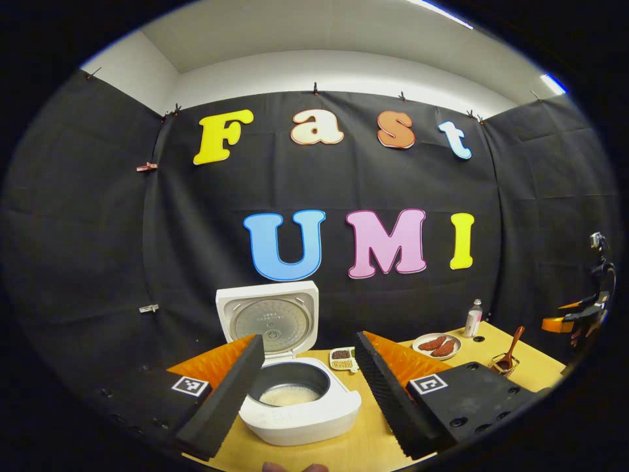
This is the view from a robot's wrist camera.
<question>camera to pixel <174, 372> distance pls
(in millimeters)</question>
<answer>68 mm.</answer>
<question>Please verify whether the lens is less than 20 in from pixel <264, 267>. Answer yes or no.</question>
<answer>No.</answer>
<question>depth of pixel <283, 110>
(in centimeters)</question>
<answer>82.4 cm.</answer>
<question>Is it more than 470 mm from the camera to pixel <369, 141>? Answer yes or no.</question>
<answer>Yes.</answer>
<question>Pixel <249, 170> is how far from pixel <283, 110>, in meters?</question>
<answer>0.386 m.</answer>
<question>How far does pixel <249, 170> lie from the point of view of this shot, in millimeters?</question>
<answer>817 mm.</answer>
